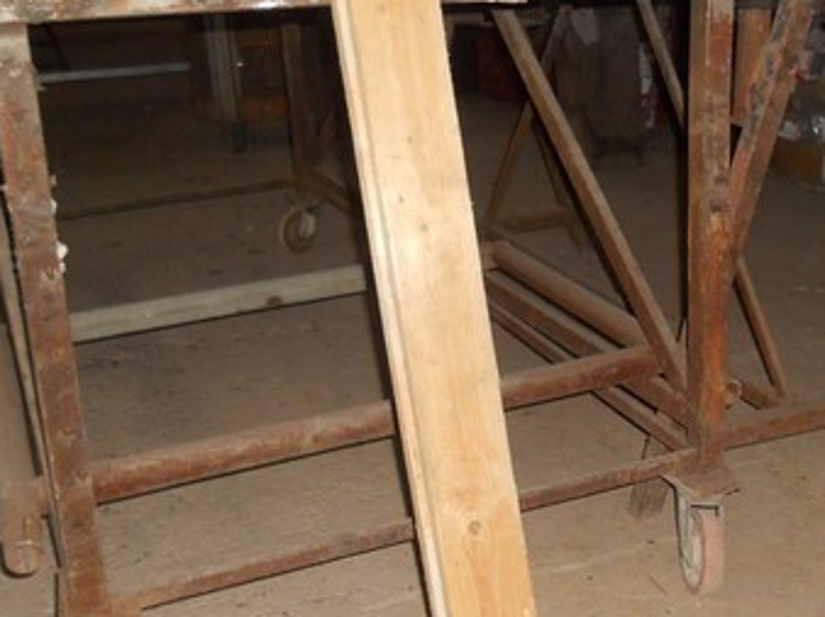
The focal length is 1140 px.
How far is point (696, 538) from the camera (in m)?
1.71
